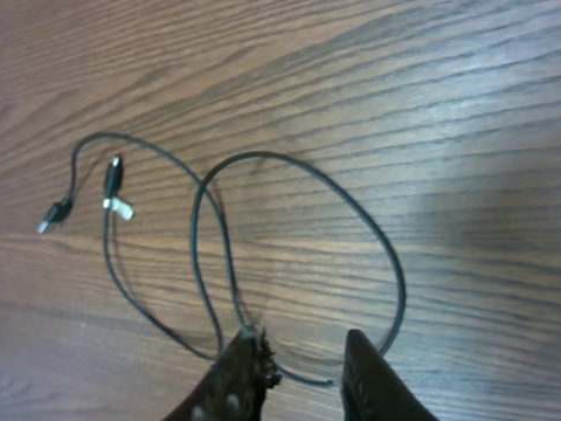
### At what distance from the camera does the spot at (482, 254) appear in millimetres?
Roughly 186 mm.

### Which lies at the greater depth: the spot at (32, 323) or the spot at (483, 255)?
The spot at (32, 323).

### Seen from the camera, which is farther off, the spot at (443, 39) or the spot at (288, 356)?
The spot at (288, 356).

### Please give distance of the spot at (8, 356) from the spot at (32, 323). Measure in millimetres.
Roughly 73 mm.

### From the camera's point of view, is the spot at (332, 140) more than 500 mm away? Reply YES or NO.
NO.

